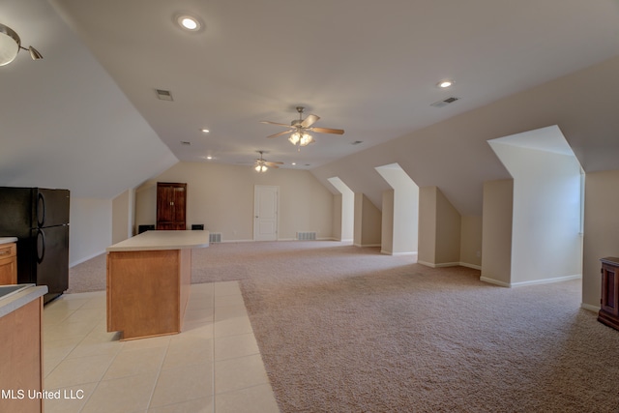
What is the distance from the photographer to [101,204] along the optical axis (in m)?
6.70

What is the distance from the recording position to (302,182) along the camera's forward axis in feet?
33.0

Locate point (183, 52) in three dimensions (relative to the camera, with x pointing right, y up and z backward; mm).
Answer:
(-1161, 1414, -2412)

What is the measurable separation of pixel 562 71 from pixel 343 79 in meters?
2.10

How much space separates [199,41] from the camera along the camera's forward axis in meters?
2.23

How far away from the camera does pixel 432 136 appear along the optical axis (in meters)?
4.56

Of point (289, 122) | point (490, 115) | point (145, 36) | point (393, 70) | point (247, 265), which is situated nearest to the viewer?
point (145, 36)

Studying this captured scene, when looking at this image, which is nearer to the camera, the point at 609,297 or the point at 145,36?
the point at 145,36

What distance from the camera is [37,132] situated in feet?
9.42

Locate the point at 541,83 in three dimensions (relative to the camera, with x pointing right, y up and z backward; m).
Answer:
(2.46, 1.30, -2.78)

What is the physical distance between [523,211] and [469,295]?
1.79m

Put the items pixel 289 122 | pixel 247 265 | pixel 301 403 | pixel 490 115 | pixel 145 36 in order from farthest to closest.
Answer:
1. pixel 247 265
2. pixel 289 122
3. pixel 490 115
4. pixel 145 36
5. pixel 301 403

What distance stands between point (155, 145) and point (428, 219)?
20.9 ft

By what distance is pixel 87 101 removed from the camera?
2.98 m

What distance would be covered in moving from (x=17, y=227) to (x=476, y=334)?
5.29 meters

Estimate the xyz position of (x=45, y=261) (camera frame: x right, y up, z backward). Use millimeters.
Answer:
(-3293, -689, -3277)

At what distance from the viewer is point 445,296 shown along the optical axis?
398cm

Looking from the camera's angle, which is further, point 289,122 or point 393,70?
point 289,122

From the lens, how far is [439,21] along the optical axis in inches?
77.0

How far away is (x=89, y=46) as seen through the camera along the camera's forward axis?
236 cm

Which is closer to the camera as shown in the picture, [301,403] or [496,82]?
[301,403]

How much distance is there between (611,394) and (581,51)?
8.91ft

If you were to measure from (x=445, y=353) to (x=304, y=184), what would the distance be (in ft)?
26.6
